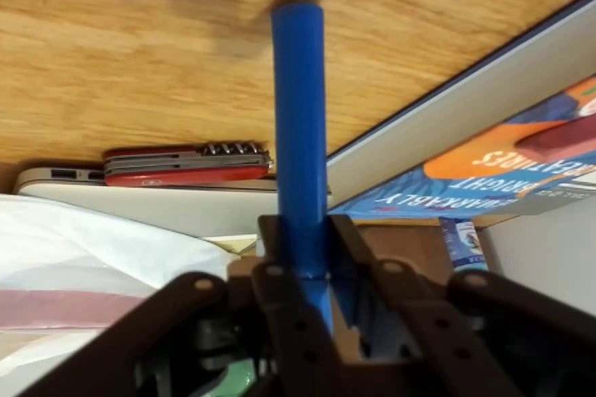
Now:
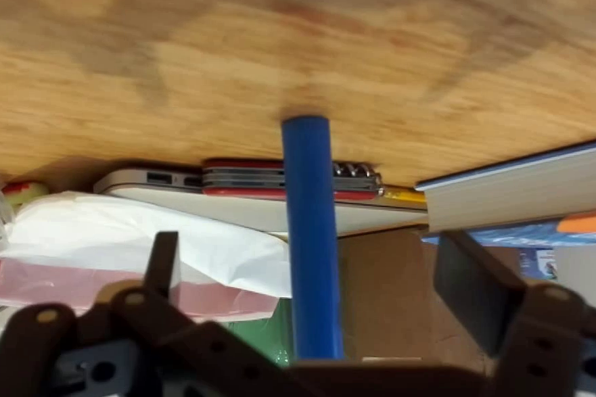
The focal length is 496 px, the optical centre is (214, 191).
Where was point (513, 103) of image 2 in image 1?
[331, 50]
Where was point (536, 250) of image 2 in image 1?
[455, 222]
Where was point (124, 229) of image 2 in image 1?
[49, 240]
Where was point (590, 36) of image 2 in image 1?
out of view
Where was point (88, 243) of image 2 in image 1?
[22, 261]
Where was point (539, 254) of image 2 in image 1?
[459, 226]
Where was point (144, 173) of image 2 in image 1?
[48, 170]
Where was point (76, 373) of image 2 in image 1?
on the gripper
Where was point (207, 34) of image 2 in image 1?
out of view
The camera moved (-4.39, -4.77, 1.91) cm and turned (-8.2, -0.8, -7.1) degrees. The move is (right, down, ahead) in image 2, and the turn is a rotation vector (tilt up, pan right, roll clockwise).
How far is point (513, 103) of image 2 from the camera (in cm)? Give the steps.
In image 1: (331, 50)
Lens distortion: small
With the camera's turn undone = (331, 50) rotated by (8.2, 0.8, 7.1) degrees = (367, -14)
Disparity in x = 367 − 513 = -146 px
Pixels from centre = 367 − 214 = 153 px
Depth = (focal length × move right − pixels from centre × move ahead) / disparity = (496 × (-4.39) − 153 × 1.91) / (-146) = (-2177.44 − 292.23) / (-146) = -2469.67 / (-146) = 16.9 cm
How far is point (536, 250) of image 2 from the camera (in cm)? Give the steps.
In image 1: (455, 222)
Lens distortion: small
With the camera's turn undone = (455, 222) rotated by (8.2, 0.8, 7.1) degrees = (462, 181)
Disparity in x = 462 − 536 = -74 px
Pixels from centre = 462 − 214 = 248 px
Depth = (focal length × move right − pixels from centre × move ahead) / disparity = (496 × (-4.39) − 248 × 1.91) / (-74) = (-2177.44 − 473.68) / (-74) = -2651.12 / (-74) = 35.8 cm
